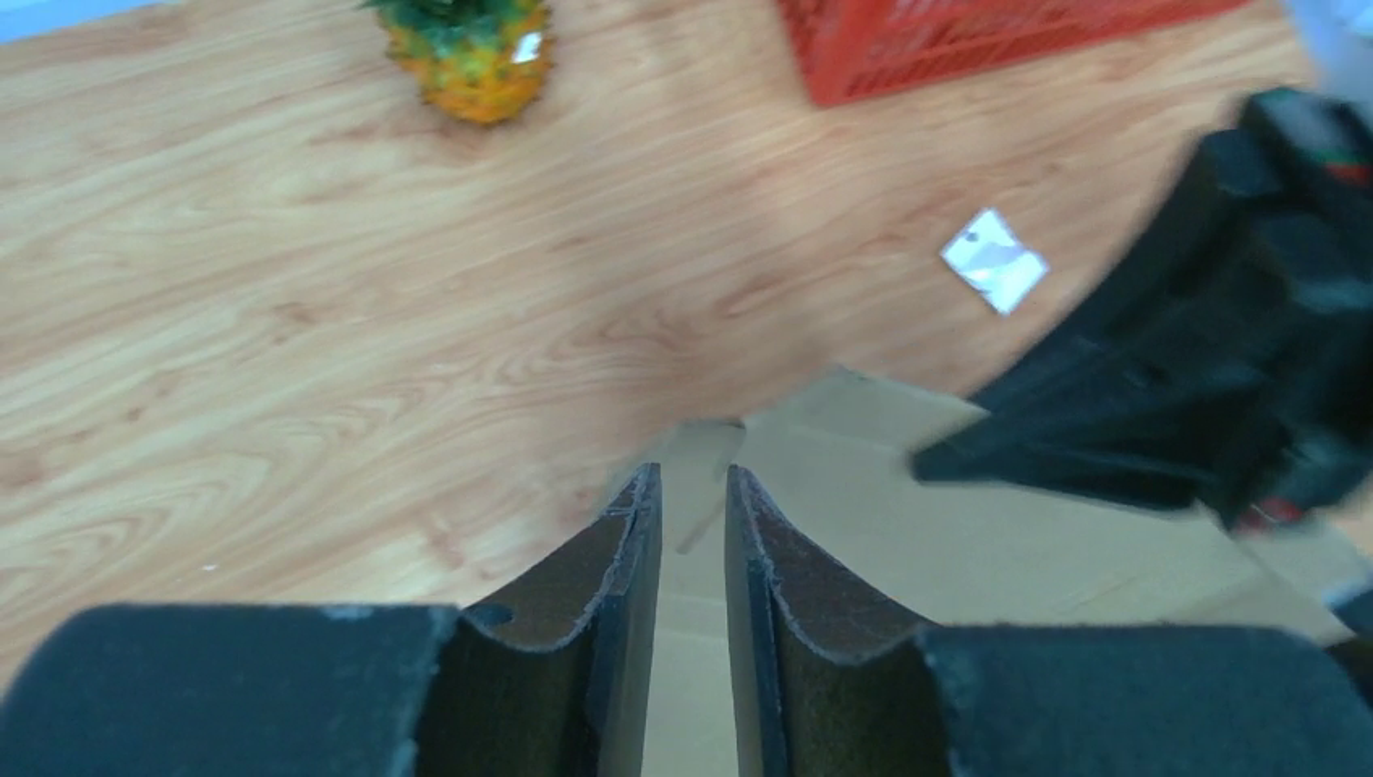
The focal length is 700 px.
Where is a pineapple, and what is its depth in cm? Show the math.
Position in the image: (470, 44)
Opposite edges: (395, 62), (549, 62)
Size in pixels = 549 − 395 = 154 px
Actual size ≈ 9.1 cm
Depth = focal length × actual size ÷ size in pixels = 700 × 9.1 ÷ 154 = 41.4 cm
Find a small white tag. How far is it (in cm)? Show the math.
Position in the image: (998, 266)
Opposite edges: (964, 229), (1027, 292)
Size in pixels = √((1027 − 964)² + (292 − 229)²) = 89 px
Actual size ≈ 6.5 cm
Depth = focal length × actual size ÷ size in pixels = 700 × 6.5 ÷ 89 = 51.1 cm
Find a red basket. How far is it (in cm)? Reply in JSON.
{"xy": [875, 47], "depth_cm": 43.8}
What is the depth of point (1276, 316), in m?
0.134
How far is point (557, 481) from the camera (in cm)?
45.9
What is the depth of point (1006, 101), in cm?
53.6
